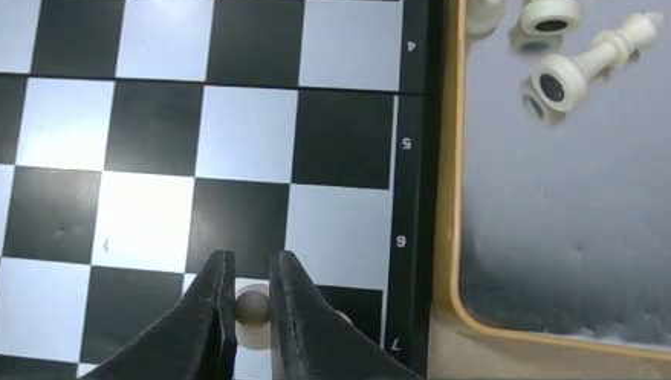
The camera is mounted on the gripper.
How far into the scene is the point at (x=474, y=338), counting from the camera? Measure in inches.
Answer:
around 8.6 inches
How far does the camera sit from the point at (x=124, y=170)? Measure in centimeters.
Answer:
around 21.5 centimeters
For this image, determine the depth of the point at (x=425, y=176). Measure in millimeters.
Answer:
around 215 millimeters
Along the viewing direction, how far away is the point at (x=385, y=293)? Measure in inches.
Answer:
around 8.2 inches
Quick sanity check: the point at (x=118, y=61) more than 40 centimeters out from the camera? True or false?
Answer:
false
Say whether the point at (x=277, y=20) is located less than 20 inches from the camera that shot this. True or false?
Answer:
true
